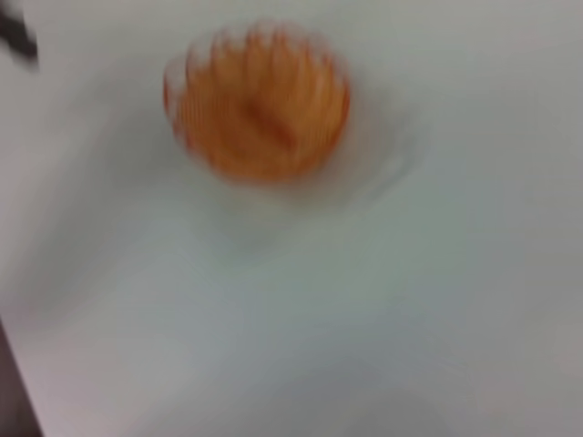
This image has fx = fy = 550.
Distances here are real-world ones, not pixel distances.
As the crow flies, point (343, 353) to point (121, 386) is 18.9 cm.
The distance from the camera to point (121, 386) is 45.5 cm.
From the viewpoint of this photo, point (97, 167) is 59.0 cm away.
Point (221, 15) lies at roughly 64.9 cm from the camera.
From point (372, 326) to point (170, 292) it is 18.1 cm.
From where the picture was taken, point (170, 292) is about 47.8 cm away.
